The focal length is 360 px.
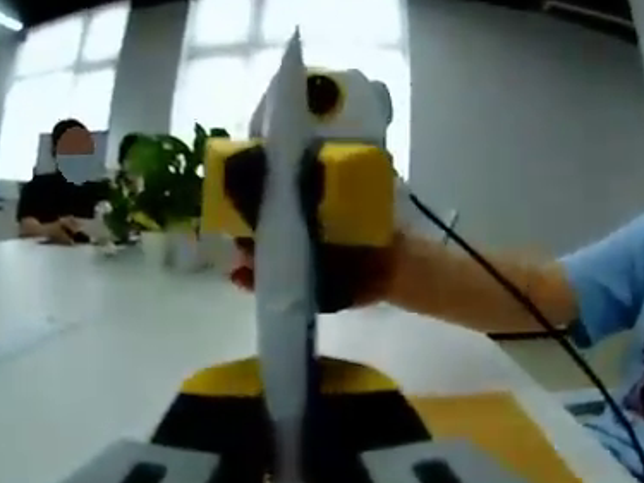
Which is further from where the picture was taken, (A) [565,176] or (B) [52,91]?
(B) [52,91]

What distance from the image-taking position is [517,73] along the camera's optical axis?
2.183 meters

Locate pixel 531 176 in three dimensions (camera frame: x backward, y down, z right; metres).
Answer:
(-2.240, -0.420, 1.519)

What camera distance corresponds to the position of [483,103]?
2.257 m

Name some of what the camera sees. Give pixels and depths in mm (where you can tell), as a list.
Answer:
- orange board (538, 461)
- toothpaste tube (284, 306): 88 mm

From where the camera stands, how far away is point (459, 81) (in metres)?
2.269

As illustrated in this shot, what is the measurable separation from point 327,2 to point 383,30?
0.511 meters

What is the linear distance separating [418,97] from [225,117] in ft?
4.738

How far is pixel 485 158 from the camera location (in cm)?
229.2

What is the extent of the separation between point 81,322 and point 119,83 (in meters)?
3.054

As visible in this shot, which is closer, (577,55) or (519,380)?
(519,380)

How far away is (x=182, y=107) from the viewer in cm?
258.5

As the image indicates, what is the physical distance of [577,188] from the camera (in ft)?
7.149

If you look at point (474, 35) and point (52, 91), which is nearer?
point (474, 35)

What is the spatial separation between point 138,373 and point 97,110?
3.300 metres

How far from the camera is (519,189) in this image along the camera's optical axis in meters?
2.265

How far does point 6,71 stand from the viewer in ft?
9.088

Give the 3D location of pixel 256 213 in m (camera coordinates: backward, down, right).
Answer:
(-0.085, -0.007, -0.016)
